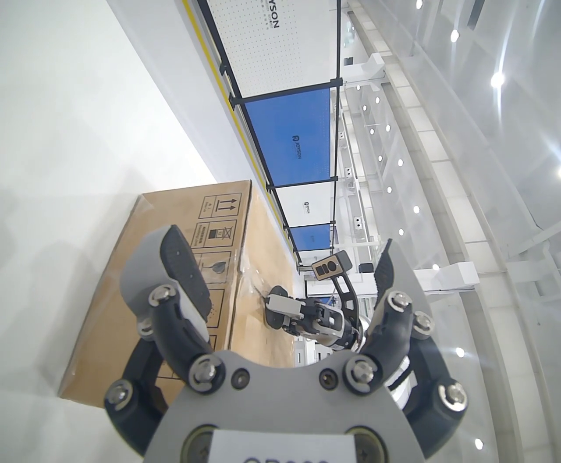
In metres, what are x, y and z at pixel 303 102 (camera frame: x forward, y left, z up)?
(2.205, -0.191, 1.377)

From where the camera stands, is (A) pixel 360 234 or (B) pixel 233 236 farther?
(A) pixel 360 234

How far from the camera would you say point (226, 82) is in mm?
2025

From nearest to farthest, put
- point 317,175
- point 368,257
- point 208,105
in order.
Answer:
point 208,105, point 317,175, point 368,257

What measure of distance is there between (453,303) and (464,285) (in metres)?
1.273

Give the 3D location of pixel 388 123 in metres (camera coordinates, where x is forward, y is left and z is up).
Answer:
(8.172, -4.108, 4.290)

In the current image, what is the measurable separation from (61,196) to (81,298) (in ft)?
0.342

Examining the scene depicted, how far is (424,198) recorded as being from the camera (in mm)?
7376

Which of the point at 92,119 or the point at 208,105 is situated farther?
the point at 208,105

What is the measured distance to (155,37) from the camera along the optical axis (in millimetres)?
1089

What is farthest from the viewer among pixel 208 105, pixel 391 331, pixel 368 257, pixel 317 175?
pixel 368 257

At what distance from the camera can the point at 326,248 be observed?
5558 mm

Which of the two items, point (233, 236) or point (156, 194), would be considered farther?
point (156, 194)

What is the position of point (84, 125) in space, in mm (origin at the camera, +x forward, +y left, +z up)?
(213, 220, 116)

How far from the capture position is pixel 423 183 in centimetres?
748.4

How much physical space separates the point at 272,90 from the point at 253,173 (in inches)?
38.73

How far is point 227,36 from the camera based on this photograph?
1661mm

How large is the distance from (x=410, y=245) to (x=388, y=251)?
8.627m

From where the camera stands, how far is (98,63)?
0.227 meters

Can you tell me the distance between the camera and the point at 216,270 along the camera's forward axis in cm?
19.8

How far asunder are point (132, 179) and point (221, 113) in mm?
1960

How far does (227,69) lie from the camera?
189.0cm

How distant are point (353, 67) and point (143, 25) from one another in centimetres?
877.3
